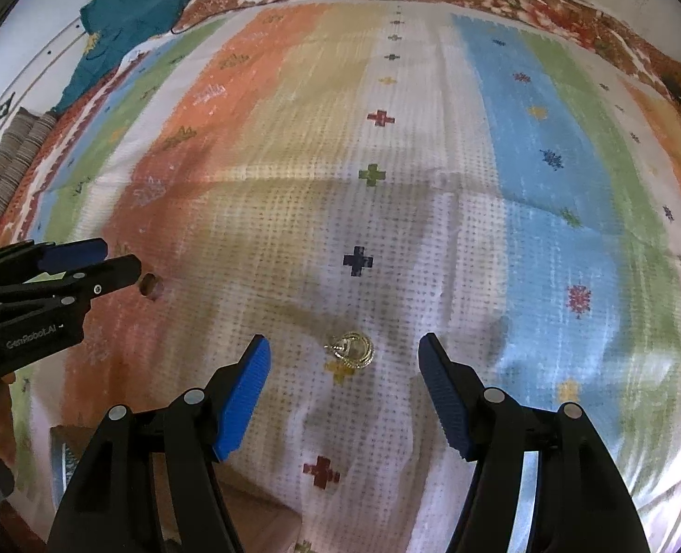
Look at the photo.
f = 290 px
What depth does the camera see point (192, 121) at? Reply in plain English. Point (192, 121) lies at roughly 22.5 centimeters from the camera.
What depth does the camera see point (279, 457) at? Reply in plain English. Point (279, 457) lies at roughly 12.8 centimeters from the camera.
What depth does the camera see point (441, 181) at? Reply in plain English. Point (441, 181) lies at roughly 16.3 centimeters from the camera.
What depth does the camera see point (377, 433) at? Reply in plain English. Point (377, 433) lies at roughly 12.4 centimeters from the camera.
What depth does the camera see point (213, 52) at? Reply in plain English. Point (213, 52) lies at roughly 27.8 centimeters from the camera.
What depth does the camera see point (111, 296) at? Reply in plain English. Point (111, 296) lies at roughly 17.1 centimeters from the camera.
